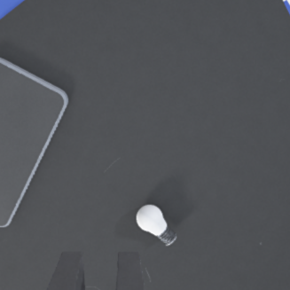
Measured from the camera, the phone at [2, 142] is 12.8 in away.
The z-distance from the camera to the bulb at [155, 224] is 13.1 in.
The distance from the camera to the spot at pixel [225, 239] is 14.3 in.
From the viewpoint of this photo, the spot at pixel [188, 238] is 14.3 in away.
